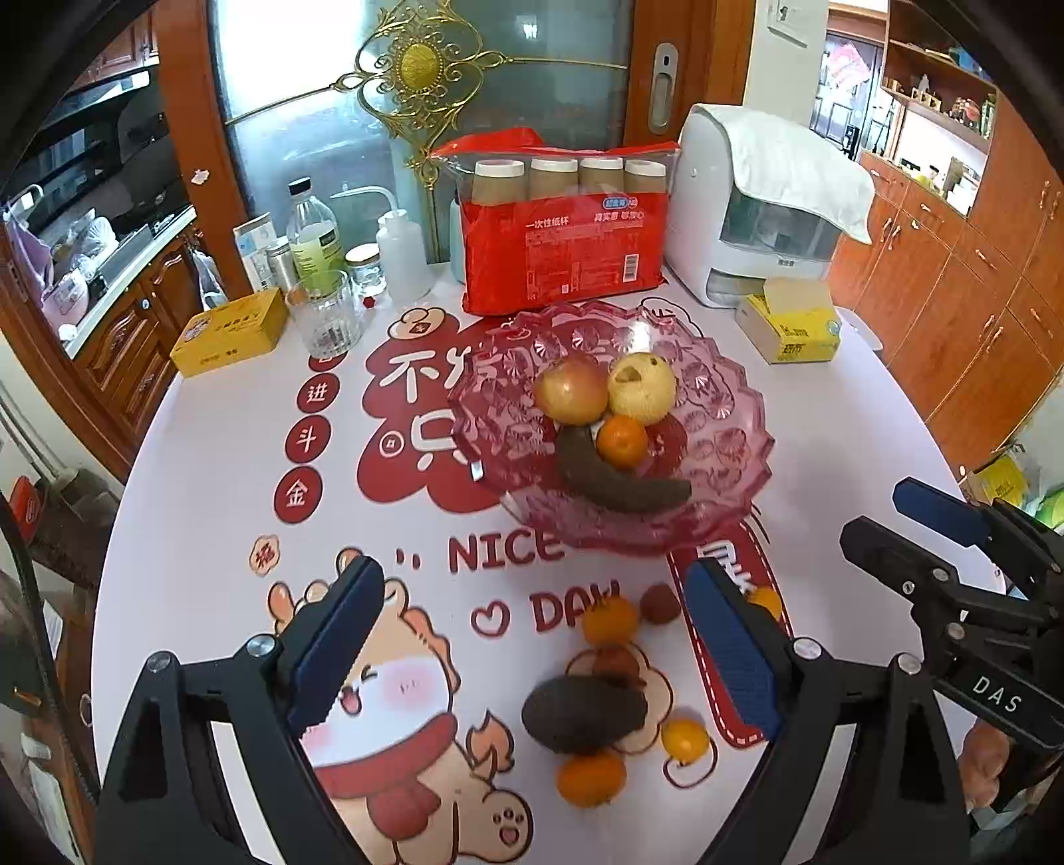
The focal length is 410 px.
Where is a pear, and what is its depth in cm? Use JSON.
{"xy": [642, 388], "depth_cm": 34.8}
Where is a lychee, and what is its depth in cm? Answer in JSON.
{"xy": [660, 604], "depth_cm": 28.9}
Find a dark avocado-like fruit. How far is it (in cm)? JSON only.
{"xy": [584, 716], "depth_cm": 20.7}
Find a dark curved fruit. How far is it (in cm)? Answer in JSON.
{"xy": [618, 480], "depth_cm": 30.9}
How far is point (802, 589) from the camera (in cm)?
29.4
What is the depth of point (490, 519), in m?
0.337
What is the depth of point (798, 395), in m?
0.434
